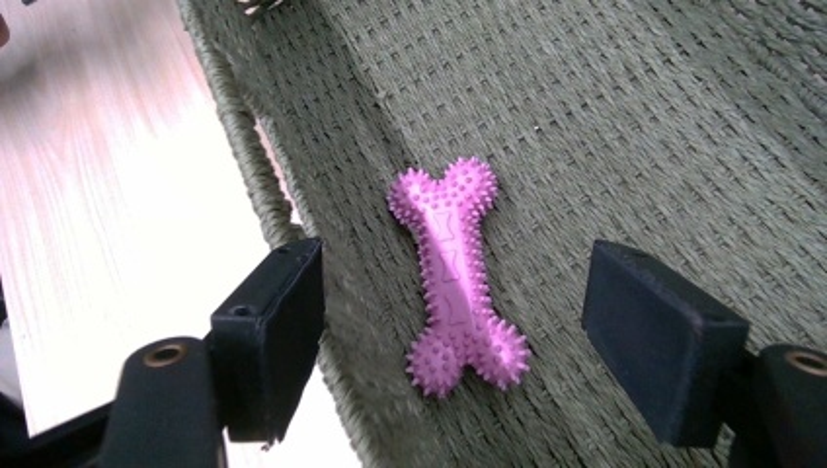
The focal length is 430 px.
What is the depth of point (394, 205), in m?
0.233
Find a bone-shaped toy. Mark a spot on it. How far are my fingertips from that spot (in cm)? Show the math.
Where the fingertips would meet: pixel (446, 258), depth ≈ 11.2 cm
Bone-shaped toy: pixel (455, 279), depth ≈ 20.7 cm
Ahead = object depth - fingertip depth = 20.7 - 11.2 = 9.5 cm
Right of the fingertips ≈ 1.2 cm
Down from the fingertips ≈ 1.6 cm
Total distance = √(ahead² + right² + down²) = √(9.5² + 1.2² + 1.6²) = 9.7 cm
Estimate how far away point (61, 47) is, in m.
0.367
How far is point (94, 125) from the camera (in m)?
0.331
